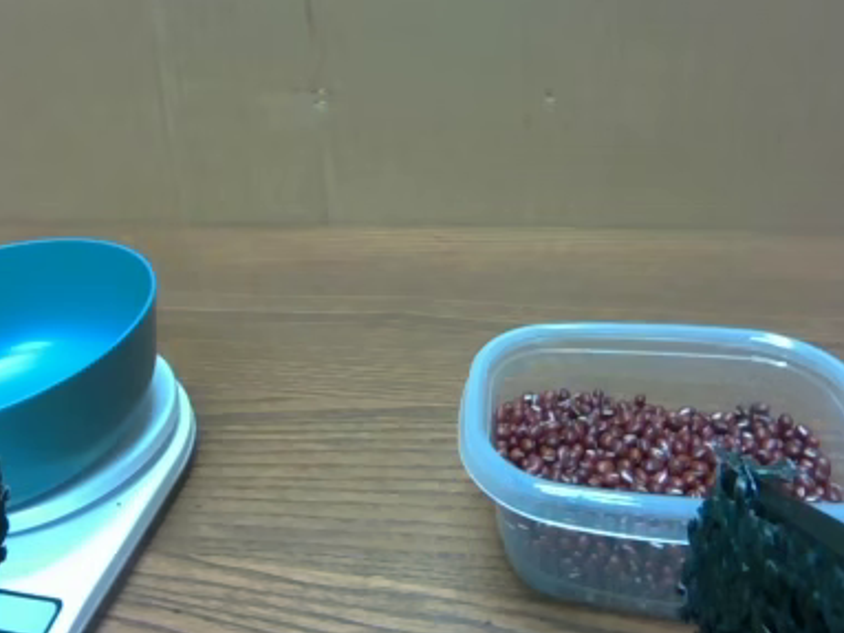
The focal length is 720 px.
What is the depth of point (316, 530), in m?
0.334
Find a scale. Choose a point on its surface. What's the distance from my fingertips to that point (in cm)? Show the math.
Where the fingertips would meet: at (356, 504), depth ≈ 9.5 cm
Scale: at (78, 534), depth ≈ 31.3 cm
Ahead = object depth - fingertip depth = 31.3 - 9.5 = 21.8 cm
Right of the fingertips ≈ -12.3 cm
Down from the fingertips ≈ 9.4 cm
Straight-line distance = √(ahead² + right² + down²) = √(21.8² + (-12.3)² + 9.4²) = 26.7 cm
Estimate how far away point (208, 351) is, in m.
0.482
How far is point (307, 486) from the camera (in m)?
0.361
